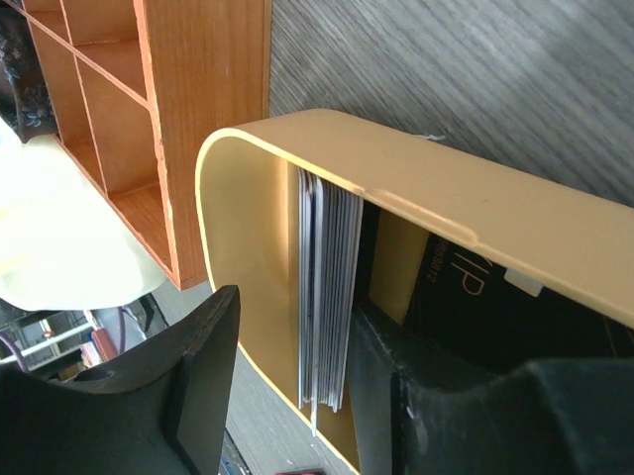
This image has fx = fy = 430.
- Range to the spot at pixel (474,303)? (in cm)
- 12.8 centimetres
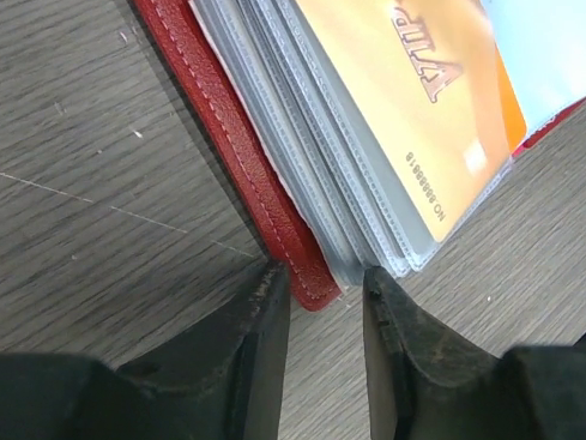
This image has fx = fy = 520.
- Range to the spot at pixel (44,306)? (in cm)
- 12.6 centimetres
